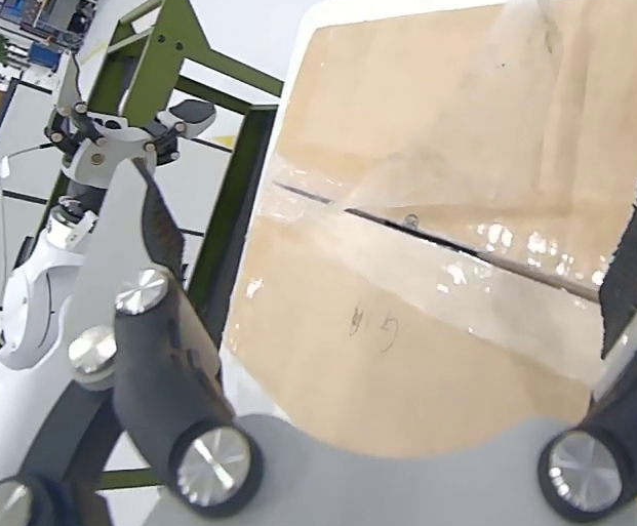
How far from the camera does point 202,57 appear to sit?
727 mm

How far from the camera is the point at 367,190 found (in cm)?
27.0

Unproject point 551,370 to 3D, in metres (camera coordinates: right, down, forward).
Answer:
(0.081, 0.040, 0.177)

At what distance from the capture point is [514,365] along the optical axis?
19.0cm

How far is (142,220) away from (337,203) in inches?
7.44

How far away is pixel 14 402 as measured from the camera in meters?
0.482

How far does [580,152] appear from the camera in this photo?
0.555 ft

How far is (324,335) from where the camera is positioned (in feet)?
0.941

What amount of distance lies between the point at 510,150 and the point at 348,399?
0.148 metres

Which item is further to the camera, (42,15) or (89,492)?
(42,15)

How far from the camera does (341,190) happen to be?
0.288 meters

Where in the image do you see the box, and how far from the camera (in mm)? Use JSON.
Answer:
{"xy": [558, 100], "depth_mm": 178}

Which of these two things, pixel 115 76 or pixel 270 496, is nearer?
pixel 270 496

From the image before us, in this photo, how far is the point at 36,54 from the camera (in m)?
5.257

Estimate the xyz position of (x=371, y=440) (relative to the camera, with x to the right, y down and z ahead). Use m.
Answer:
(0.024, 0.081, 0.252)

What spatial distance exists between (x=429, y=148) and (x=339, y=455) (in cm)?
19.1

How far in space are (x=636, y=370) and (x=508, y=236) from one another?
131mm

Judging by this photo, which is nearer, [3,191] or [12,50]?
[3,191]
